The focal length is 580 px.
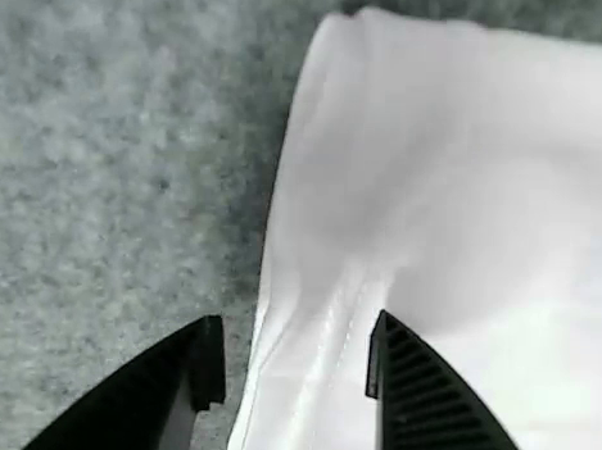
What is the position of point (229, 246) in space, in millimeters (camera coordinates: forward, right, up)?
(123, -15, -5)

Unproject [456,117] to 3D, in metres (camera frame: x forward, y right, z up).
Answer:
(0.109, 0.028, 0.019)

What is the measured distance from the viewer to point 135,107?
101 mm

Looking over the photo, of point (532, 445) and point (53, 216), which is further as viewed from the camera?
point (532, 445)

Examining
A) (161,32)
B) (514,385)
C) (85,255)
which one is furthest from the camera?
(514,385)

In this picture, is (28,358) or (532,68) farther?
(28,358)

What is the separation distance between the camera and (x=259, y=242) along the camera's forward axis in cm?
12.3

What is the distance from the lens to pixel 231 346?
0.14 m

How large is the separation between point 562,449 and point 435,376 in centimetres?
9.0

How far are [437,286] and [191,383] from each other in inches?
2.29

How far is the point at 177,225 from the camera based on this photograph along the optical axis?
4.63 inches

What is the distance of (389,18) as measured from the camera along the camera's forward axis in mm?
97

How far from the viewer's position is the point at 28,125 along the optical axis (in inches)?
3.95

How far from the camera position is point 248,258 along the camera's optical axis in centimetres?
12.5

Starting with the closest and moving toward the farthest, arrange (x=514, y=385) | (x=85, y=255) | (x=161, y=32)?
1. (x=161, y=32)
2. (x=85, y=255)
3. (x=514, y=385)

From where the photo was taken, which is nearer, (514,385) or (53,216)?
(53,216)

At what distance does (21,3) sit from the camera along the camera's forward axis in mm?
88

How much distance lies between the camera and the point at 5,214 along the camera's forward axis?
11.1 centimetres

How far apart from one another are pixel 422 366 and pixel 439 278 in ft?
0.09

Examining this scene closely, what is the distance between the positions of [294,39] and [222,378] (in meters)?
0.07

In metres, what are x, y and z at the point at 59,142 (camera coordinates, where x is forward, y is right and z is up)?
(0.103, -0.044, 0.015)

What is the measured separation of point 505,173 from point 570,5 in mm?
31

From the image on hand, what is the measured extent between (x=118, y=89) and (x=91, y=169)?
1.8 centimetres
